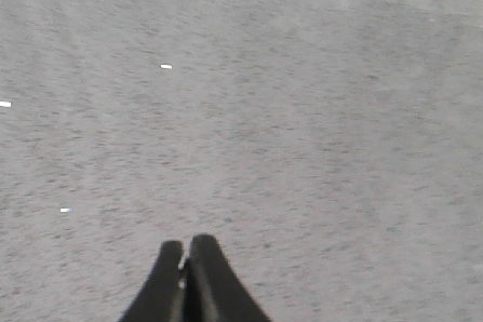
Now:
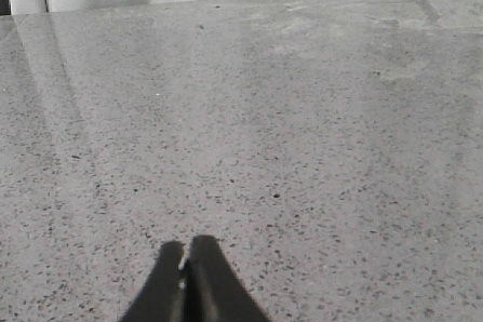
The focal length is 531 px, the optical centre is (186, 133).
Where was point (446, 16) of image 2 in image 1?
out of view
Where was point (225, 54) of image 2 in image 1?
[225, 21]
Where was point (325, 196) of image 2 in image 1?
[307, 252]
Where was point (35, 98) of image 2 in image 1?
[30, 68]
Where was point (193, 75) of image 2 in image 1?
[193, 51]
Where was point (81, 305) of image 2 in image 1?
out of view
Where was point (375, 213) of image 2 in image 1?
[347, 280]
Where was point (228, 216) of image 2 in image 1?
hidden
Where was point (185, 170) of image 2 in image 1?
[183, 200]
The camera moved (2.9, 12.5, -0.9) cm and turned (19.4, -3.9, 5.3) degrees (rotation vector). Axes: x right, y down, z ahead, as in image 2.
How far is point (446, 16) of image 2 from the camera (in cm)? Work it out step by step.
Match in image 1: out of view, so can't triangulate
Depth ≈ 50.2 cm
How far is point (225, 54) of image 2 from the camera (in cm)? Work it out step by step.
Match in image 1: (225, 21)
Lens distortion: small
Corrected for the turn = (225, 21) rotated by (-19.4, 3.9, -5.3) degrees = (259, 198)
Parallax in y = 198 - 54 = 144 px
Pixels from centre = 198 - 133 = 65 px
Depth = (focal length × move down - pixels from centre × move ahead) / parallax = (531 × 12.5 - 65 × (-0.9)) / 144 = (6637.5 - (-58.5)) / 144 = 6696 / 144 = 46.5 cm
